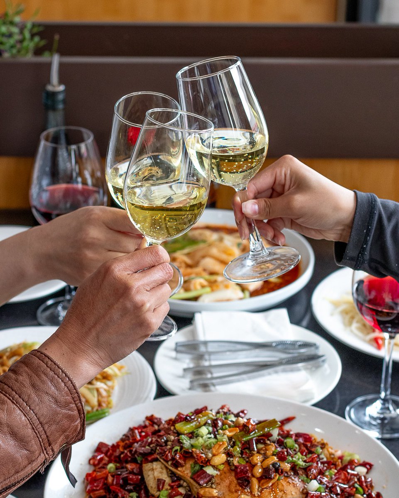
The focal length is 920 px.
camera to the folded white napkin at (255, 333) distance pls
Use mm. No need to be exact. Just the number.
917

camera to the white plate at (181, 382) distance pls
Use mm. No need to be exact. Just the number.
846

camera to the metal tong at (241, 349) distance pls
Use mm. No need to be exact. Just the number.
884

